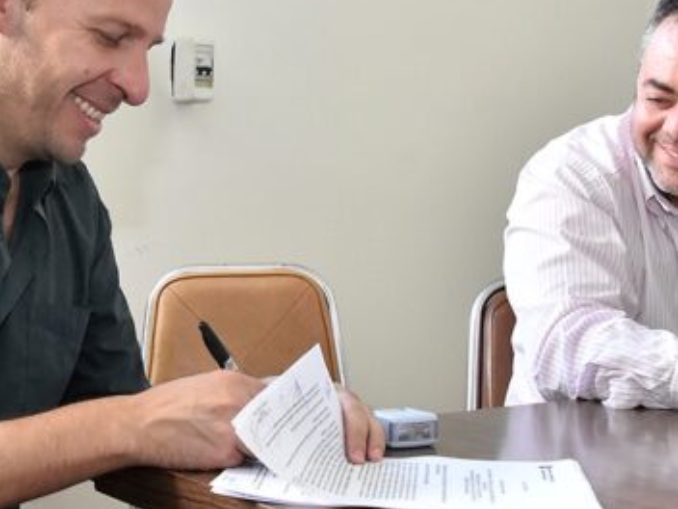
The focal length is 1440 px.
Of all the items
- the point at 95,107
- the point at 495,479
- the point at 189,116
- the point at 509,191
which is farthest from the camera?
the point at 509,191

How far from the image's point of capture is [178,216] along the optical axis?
10.2 ft

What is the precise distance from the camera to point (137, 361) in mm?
1809

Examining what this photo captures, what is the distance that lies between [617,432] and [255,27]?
5.67 ft

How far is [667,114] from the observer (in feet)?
7.37

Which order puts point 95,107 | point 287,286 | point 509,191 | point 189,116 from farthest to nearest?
point 509,191 > point 189,116 > point 287,286 > point 95,107

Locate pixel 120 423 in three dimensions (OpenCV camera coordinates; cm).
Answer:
(-21, 16, 136)

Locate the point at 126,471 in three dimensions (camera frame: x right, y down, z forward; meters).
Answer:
(-0.21, 0.21, 1.41)

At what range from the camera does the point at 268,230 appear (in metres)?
3.28

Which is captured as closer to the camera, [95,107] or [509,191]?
[95,107]

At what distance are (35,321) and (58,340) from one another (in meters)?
0.05

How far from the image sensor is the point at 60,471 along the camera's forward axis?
1335mm

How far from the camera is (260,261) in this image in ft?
10.7

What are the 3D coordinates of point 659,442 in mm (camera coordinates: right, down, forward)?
(360, 212, 1664)

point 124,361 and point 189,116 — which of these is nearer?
point 124,361

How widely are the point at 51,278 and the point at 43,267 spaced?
0.05ft

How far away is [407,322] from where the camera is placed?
3591 mm

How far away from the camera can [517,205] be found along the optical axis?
2332 mm

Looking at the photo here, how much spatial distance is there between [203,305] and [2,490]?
1177 millimetres

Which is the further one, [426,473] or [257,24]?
[257,24]

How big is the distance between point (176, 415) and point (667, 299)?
1141 mm

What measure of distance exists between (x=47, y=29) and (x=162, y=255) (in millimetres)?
1507

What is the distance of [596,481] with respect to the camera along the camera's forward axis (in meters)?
1.42
